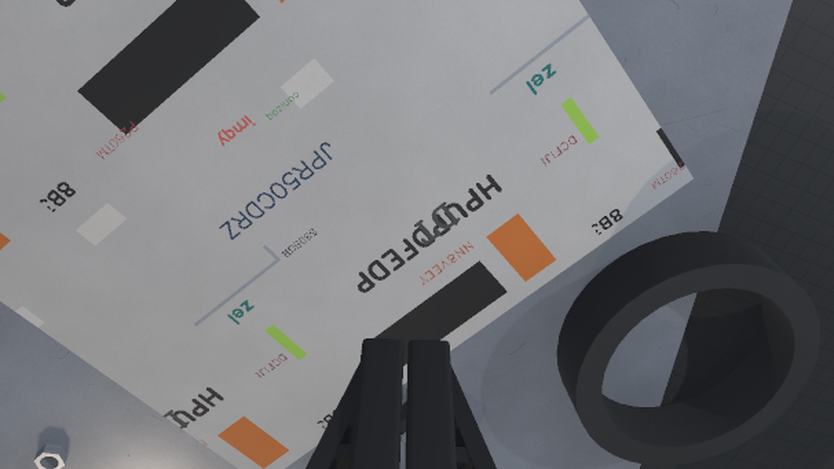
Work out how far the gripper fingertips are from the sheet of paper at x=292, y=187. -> Looks like 12.0 centimetres.
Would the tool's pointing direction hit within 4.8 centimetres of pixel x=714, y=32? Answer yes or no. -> No
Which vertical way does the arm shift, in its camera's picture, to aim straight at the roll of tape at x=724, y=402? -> Needs to go down.
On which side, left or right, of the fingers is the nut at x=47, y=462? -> The answer is left.
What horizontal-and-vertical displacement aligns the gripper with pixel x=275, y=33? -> Move 4.0 centimetres left and 3.7 centimetres up.
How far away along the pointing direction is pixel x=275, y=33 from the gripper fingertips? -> Approx. 11.1 centimetres.
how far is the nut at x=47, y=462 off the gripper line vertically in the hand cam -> 12.3 centimetres down relative to the gripper axis.
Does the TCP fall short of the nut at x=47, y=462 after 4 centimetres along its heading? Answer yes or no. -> Yes
